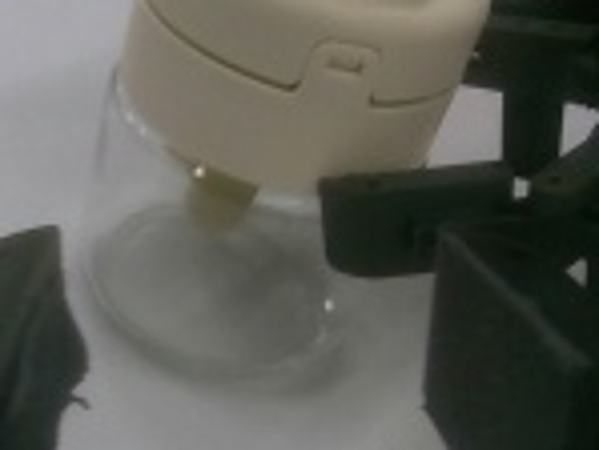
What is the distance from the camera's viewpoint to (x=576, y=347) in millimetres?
80

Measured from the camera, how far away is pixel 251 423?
0.234 meters

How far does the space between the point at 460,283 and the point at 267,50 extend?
0.302 feet

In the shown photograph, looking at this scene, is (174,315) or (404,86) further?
(174,315)

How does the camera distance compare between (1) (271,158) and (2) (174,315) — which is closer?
(1) (271,158)

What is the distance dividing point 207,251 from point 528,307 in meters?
0.133

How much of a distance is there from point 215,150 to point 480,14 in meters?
0.064

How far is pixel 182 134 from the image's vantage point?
0.192 m

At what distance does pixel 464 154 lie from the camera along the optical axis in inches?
14.94

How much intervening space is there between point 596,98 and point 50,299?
0.190 metres

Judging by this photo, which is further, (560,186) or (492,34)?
(492,34)

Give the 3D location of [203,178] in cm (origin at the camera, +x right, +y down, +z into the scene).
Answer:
(-2.2, -1.0, 19.8)

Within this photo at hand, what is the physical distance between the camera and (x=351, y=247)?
19.2 centimetres

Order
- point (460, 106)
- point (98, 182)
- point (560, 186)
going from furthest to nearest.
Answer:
1. point (460, 106)
2. point (98, 182)
3. point (560, 186)

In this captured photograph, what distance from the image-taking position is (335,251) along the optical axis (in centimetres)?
19.3

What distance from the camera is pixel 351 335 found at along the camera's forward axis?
27.3 cm

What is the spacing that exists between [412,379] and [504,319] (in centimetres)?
18.2

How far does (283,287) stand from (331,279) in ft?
0.041

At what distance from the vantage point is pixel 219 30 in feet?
0.583

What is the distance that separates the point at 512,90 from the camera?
0.258 m

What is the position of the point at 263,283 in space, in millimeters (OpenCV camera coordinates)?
(-10, 15, 219)

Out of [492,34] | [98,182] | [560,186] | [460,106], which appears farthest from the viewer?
[460,106]

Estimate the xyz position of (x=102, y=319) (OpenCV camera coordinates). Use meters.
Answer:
(-0.057, 0.027, 0.245)
